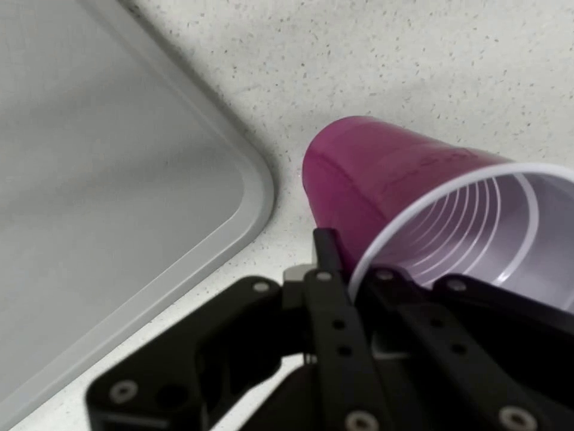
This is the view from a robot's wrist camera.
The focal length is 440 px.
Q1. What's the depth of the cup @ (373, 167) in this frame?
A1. 159 millimetres

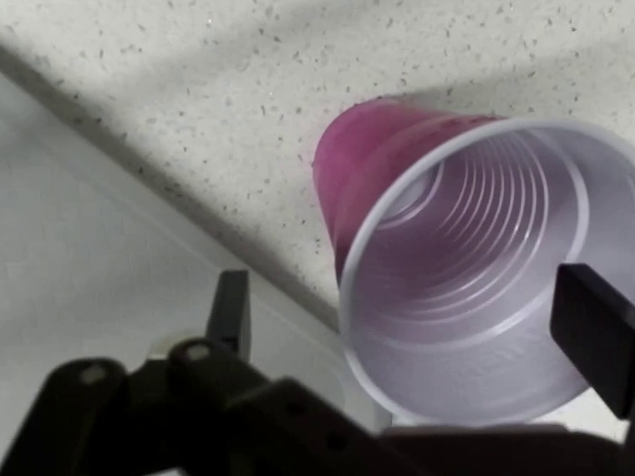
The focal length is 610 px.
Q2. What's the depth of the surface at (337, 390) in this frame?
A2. 310 millimetres

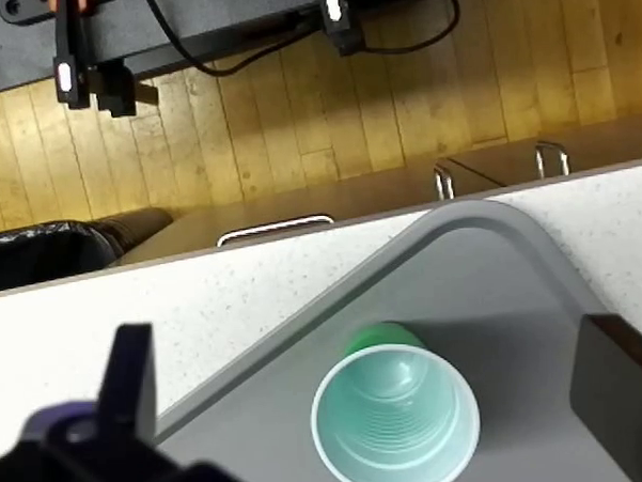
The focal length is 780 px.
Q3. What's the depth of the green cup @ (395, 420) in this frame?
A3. 537 millimetres

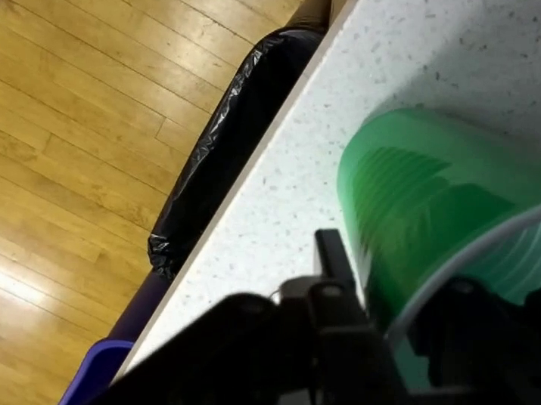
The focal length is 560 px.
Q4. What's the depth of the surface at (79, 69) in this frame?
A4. 1142 millimetres

